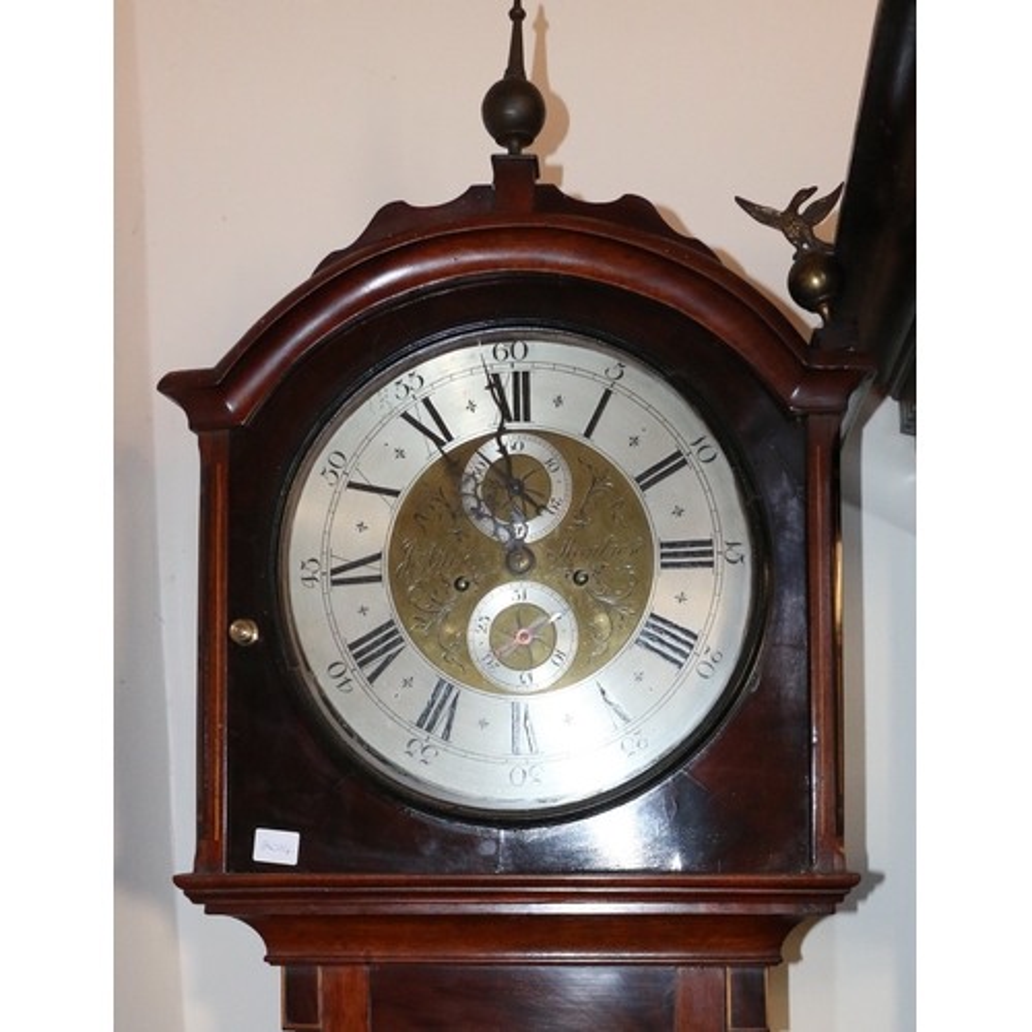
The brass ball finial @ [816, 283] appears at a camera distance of 1.52 m.
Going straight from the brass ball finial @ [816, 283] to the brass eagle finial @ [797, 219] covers 0.06 m.
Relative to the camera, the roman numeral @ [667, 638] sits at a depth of 1.47 m.
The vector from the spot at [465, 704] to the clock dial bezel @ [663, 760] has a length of 0.14 m.
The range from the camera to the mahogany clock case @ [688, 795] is 1.44 m.
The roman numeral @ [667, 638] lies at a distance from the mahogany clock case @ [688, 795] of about 0.11 m.
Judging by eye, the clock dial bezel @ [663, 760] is 1.45 m from the camera.
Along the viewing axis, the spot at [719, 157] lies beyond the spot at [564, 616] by 0.30 m.
